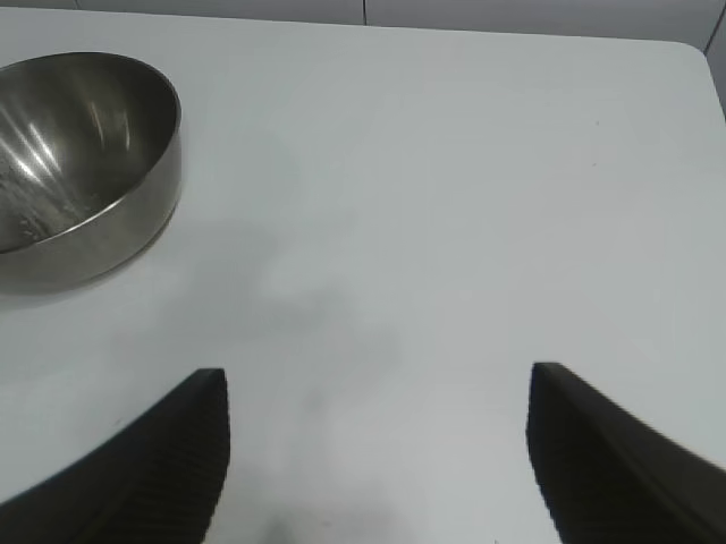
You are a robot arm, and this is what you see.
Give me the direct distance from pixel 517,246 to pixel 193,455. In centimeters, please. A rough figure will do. 35 centimeters
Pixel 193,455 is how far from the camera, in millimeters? 101 millimeters
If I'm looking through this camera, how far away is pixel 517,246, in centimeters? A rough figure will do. 42 centimeters
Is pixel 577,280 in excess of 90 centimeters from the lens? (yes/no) no
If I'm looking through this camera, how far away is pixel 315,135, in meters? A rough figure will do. 0.51 meters
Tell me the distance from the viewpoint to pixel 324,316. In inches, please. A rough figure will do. 15 inches
